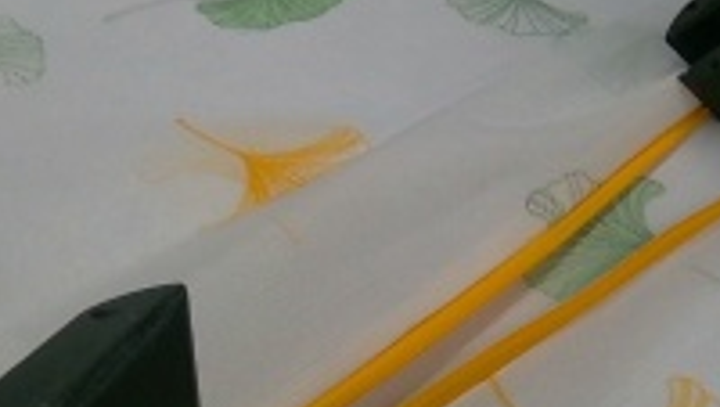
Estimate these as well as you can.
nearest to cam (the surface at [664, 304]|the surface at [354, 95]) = the surface at [664, 304]
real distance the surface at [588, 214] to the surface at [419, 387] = 0.07 m
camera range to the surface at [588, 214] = 0.19 m
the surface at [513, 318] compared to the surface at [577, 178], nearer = the surface at [513, 318]
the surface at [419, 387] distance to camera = 0.16 m
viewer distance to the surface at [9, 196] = 0.21 m
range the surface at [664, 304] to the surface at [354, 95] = 0.11 m
